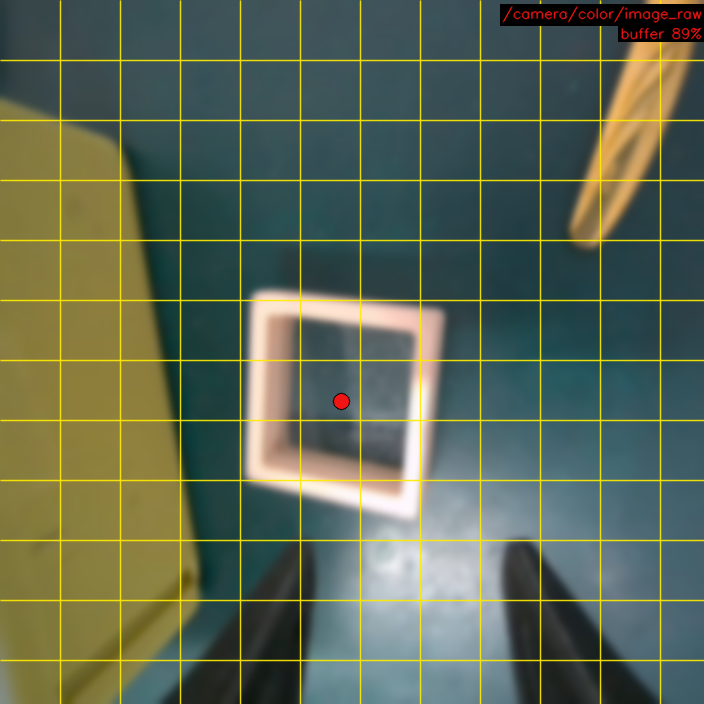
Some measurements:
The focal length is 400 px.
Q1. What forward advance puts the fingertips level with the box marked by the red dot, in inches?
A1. 2.9

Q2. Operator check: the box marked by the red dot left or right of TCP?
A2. left

